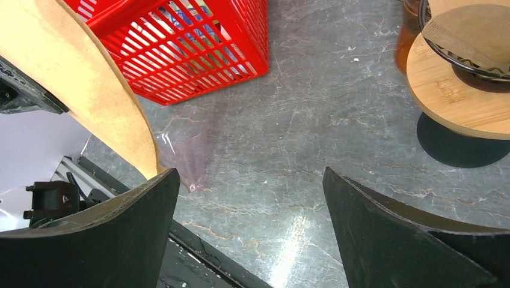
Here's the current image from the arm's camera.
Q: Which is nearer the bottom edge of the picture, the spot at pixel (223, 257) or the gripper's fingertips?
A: the spot at pixel (223, 257)
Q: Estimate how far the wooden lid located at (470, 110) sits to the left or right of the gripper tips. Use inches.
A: 6.1 in to the right
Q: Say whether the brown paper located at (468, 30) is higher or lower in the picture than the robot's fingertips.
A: higher
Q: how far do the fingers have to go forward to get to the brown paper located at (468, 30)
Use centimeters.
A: 4.6 cm
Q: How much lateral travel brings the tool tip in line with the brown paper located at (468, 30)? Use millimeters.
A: 112 mm to the right
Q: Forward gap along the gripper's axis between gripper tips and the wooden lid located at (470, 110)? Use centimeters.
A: 5.1 cm
